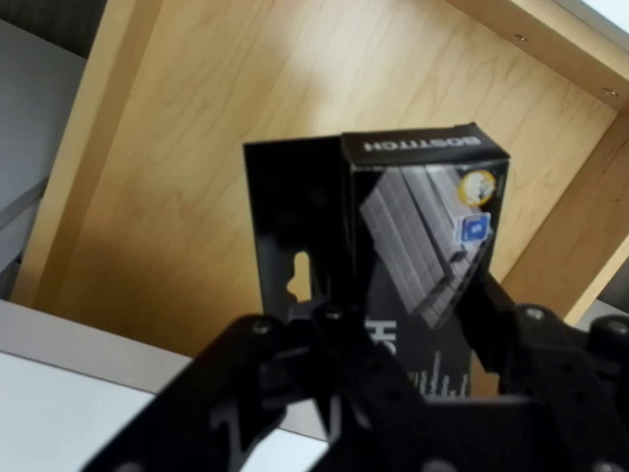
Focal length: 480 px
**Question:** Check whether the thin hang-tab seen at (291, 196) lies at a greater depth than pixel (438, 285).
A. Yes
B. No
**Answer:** A

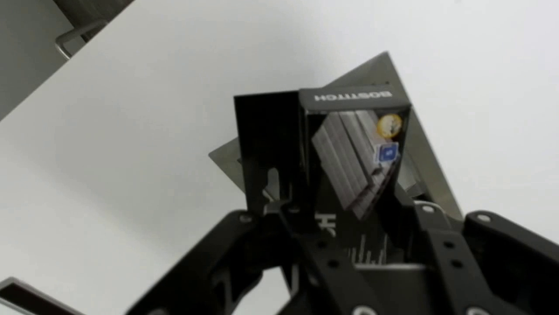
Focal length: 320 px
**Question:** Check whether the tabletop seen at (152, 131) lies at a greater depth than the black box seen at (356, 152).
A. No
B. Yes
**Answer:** B

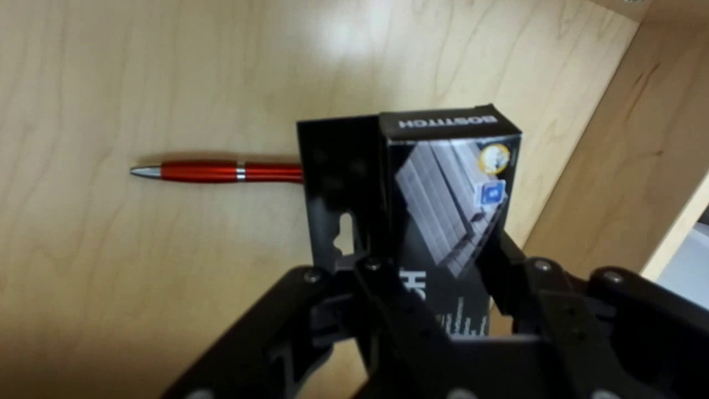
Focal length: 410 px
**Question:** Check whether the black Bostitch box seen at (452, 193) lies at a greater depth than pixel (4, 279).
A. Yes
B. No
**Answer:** B

